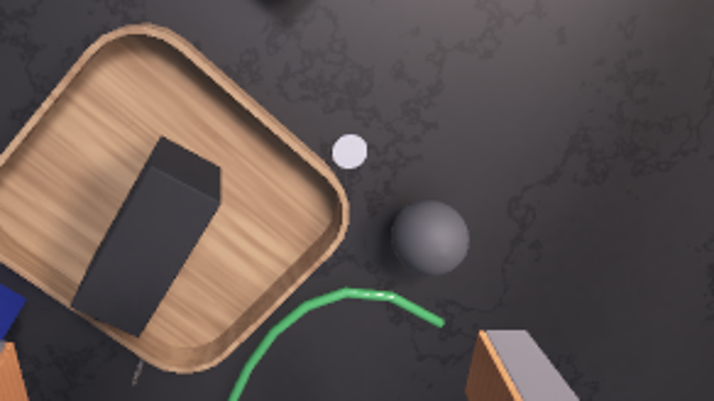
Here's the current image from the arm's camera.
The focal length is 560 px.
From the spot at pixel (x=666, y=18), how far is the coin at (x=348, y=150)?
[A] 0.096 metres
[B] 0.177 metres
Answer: B
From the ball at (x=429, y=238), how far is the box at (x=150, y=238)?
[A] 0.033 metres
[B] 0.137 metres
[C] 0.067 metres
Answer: B
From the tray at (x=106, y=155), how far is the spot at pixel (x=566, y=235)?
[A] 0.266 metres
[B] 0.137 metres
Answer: A
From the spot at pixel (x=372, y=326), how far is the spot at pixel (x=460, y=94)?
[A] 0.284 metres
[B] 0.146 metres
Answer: B
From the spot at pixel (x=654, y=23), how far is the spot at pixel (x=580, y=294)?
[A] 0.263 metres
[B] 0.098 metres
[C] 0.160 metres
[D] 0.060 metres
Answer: C
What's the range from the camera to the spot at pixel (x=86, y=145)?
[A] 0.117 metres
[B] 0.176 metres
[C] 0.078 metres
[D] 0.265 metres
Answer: D
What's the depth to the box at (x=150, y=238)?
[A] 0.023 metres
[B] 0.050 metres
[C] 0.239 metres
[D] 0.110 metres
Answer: C
